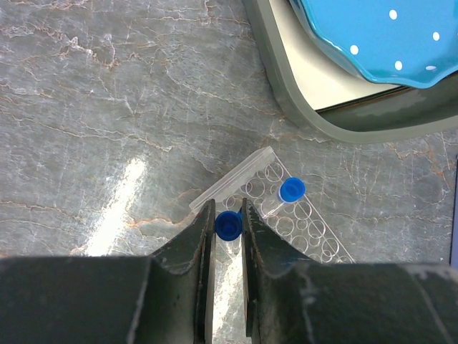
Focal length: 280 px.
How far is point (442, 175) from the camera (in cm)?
28.7
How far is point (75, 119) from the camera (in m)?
0.22
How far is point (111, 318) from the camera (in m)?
0.03
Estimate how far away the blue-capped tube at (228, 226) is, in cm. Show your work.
Real size ≈ 1.4 cm
Opposite edges: (228, 211), (228, 241)
Size in the image = 241 - 211 = 30 px
Distance = focal length * real size / size in the image = 280 * 1.4 / 30 = 13.1 cm
